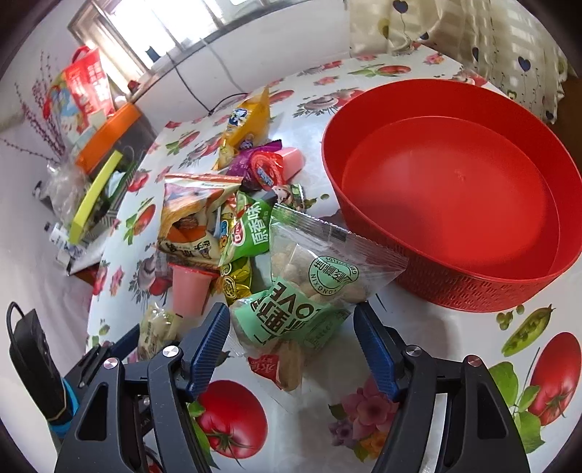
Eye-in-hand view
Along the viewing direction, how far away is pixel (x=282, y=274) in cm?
10.8cm
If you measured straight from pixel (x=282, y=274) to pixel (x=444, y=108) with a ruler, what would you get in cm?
24.1cm
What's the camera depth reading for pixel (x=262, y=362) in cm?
11.5cm
